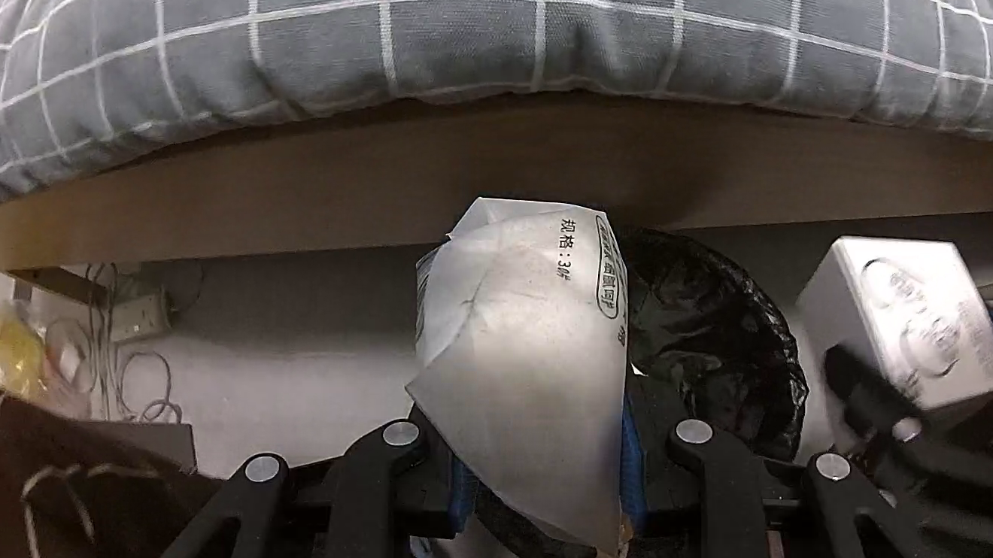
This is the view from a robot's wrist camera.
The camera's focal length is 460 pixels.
Could you tell me whether the white plastic packet at 521,323 would fit into a gap 6 cm wide?
Answer:
Yes.
Depth of the white plastic packet at 521,323 from the viewer?
Answer:
7.9 cm.
